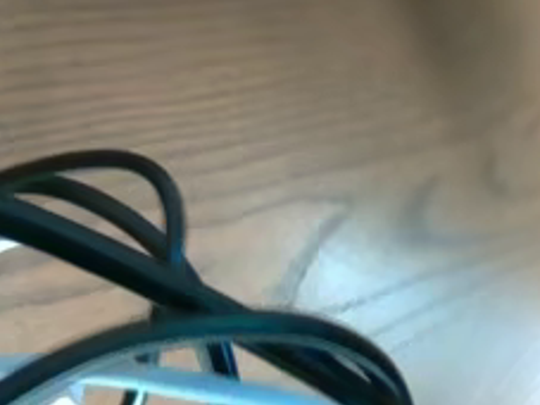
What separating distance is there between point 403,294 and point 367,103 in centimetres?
11.3

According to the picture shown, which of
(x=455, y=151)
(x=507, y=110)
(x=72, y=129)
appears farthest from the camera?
(x=507, y=110)

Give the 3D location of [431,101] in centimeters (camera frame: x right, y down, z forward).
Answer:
(7.9, -4.9, 37.1)

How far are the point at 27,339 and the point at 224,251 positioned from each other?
0.080m

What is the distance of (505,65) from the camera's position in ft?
1.377

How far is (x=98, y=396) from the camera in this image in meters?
0.257

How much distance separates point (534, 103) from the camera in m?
0.463

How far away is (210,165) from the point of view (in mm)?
270

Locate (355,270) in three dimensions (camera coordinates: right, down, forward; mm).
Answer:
(40, 31, 356)

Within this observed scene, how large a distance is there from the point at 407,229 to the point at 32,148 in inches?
8.47

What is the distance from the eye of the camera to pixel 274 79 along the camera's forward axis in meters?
0.284

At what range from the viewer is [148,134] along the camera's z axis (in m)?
0.246

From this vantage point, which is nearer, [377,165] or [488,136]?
[377,165]

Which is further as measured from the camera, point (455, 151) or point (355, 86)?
point (455, 151)

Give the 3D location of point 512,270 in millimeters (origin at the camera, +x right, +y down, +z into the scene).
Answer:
(160, 45, 500)

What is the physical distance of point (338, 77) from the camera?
31.1cm

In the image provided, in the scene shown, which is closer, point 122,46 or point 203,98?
point 122,46

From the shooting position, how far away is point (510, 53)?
42.1cm

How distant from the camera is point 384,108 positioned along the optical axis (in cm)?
34.0

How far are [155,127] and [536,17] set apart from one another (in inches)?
11.04

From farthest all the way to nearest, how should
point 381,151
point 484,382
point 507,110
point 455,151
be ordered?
1. point 484,382
2. point 507,110
3. point 455,151
4. point 381,151

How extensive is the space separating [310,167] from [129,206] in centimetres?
9.1

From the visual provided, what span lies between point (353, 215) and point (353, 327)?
0.193 ft
